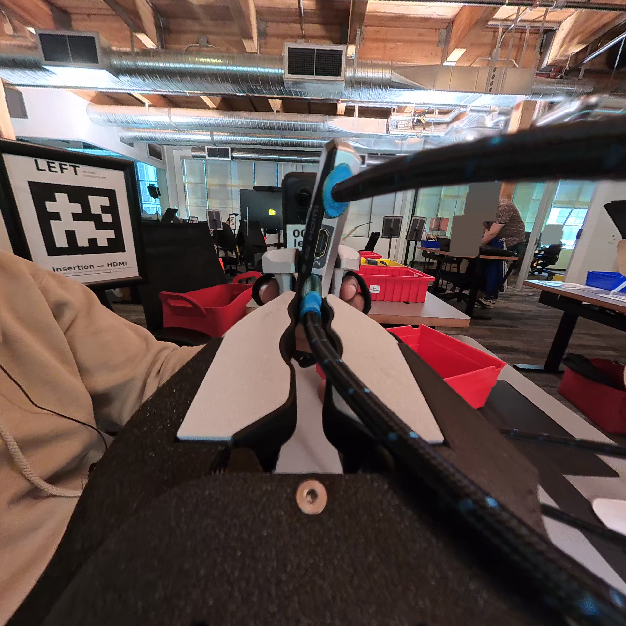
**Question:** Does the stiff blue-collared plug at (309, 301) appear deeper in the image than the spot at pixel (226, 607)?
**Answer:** Yes

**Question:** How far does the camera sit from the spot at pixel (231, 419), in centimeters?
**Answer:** Approx. 6.7 cm

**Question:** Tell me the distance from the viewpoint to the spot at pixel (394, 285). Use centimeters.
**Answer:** Approx. 100.6 cm

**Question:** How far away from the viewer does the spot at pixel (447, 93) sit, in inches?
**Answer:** Approx. 124.5 in

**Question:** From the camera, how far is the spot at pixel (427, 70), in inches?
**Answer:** Approx. 118.9 in

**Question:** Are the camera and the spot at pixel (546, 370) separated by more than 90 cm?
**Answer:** Yes

